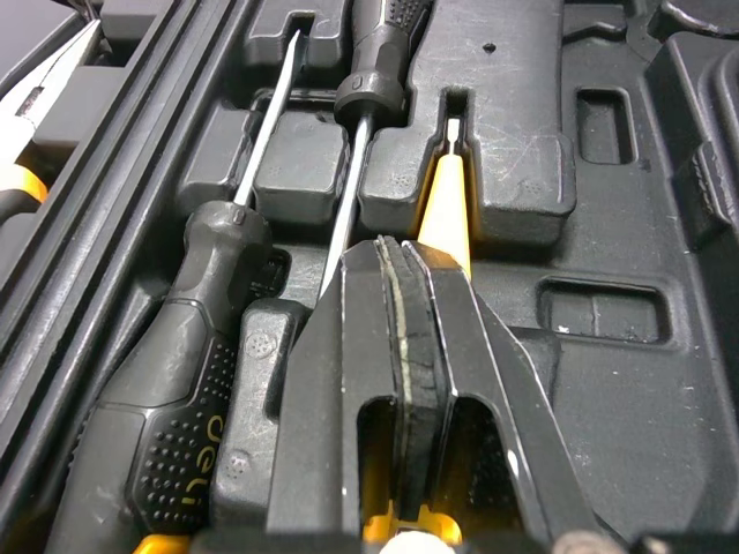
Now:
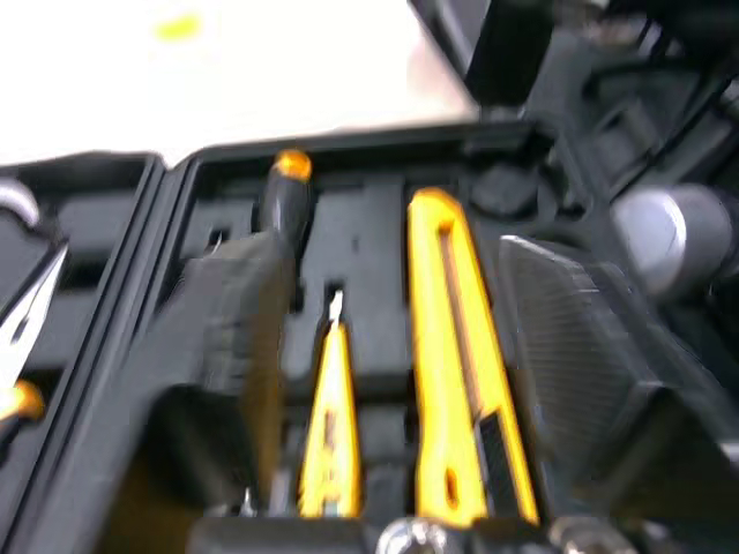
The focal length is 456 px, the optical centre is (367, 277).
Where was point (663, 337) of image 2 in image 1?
on the gripper
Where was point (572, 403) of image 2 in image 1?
on the gripper
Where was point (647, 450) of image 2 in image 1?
on the gripper
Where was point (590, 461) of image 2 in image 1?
on the gripper
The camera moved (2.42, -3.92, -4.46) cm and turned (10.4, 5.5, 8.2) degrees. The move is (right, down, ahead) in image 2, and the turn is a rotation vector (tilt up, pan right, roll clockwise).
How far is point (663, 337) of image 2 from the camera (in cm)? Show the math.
In image 1: it moves with the camera, so can't triangulate
Depth ≈ 6.1 cm
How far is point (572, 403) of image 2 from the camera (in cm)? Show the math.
In image 1: it moves with the camera, so can't triangulate
Depth ≈ 6.8 cm
